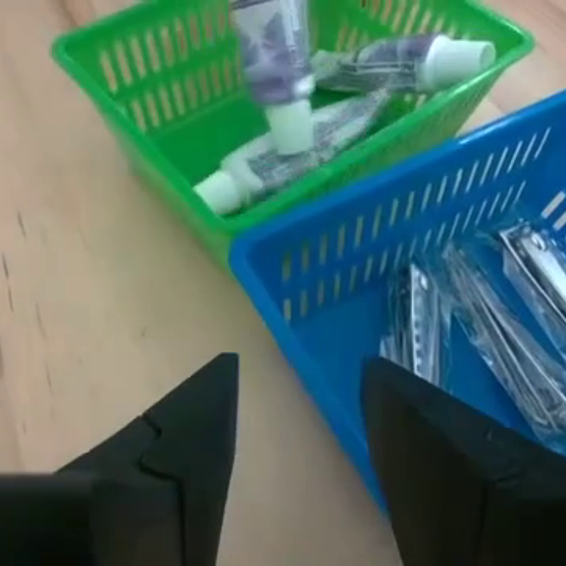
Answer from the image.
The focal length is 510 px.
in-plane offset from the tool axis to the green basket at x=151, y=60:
Left by 58 mm; up by 70 mm.
